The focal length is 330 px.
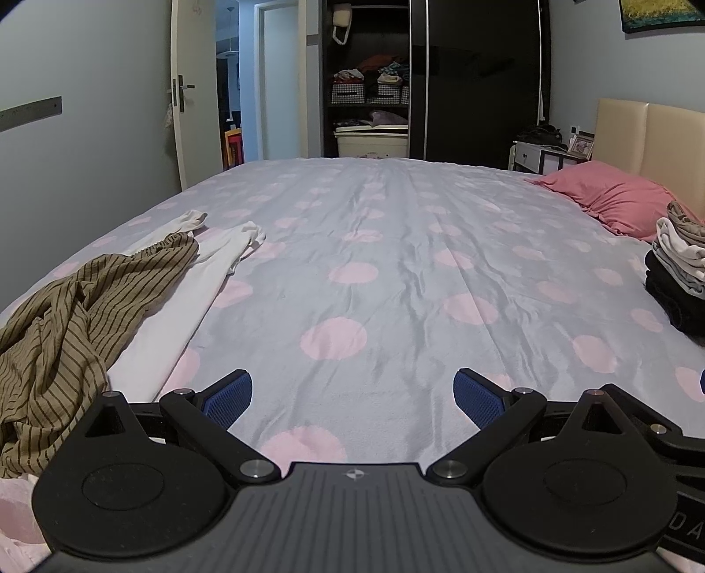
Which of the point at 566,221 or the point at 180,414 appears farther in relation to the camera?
the point at 566,221

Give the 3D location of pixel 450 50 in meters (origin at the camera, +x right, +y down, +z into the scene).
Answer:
(0.713, -1.787, 1.863)

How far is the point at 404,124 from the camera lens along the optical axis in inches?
90.16

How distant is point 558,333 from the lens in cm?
35.3

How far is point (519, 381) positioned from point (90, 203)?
6.090ft

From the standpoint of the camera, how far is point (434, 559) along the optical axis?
0.120 ft

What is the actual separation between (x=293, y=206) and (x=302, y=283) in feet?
1.314

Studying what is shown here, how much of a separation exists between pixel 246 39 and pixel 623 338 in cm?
404.6

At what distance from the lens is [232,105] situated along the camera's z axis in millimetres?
3444

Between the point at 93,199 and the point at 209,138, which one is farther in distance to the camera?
the point at 209,138

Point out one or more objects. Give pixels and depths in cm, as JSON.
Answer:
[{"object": "striped brown garment", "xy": [75, 317], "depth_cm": 28.4}, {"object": "white garment", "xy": [185, 299], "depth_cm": 39.2}, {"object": "bed", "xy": [375, 247], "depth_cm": 56.4}]

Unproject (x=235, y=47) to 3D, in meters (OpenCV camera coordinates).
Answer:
(-1.570, -3.262, 3.257)

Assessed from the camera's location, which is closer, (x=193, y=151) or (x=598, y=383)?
(x=598, y=383)

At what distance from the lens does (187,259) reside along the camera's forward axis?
1.431 feet

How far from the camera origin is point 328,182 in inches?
40.21

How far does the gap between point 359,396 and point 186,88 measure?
222.0 cm

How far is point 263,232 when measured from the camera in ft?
1.980

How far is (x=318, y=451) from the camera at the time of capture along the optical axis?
234mm
